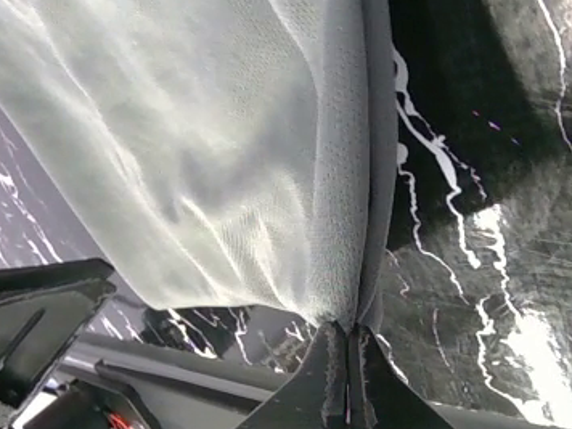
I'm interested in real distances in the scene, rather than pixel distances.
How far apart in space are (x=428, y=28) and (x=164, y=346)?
30.7 cm

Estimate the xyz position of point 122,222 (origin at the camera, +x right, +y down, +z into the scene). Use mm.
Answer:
(-76, 4, 308)

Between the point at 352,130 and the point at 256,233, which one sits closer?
the point at 352,130

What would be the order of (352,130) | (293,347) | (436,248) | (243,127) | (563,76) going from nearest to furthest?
(563,76) < (352,130) < (436,248) < (243,127) < (293,347)

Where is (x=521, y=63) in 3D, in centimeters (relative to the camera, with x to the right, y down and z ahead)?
(5.2, -3.3, 13.6)

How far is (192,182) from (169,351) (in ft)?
0.65

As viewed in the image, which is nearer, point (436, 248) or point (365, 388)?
point (365, 388)

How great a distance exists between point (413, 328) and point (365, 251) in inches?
2.80

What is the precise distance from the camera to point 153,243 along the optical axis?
0.994 ft

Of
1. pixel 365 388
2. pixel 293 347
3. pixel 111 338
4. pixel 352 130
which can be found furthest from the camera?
pixel 111 338

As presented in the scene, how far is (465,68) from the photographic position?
0.482 feet

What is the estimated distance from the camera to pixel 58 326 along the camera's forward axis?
0.35m

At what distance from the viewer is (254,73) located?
0.633ft

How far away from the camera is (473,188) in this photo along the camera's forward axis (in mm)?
164

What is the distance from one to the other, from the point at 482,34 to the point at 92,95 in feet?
0.53

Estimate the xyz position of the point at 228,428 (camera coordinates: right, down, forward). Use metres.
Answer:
(-0.037, 0.138, 0.405)

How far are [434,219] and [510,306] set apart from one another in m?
0.03

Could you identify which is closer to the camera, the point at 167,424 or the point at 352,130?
the point at 352,130

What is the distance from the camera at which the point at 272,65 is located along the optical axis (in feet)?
0.61

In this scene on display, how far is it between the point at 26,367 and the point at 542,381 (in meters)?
0.27

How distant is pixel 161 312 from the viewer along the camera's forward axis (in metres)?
0.37

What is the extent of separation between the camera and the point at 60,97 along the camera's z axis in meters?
0.29

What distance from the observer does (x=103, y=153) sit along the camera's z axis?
0.958 ft
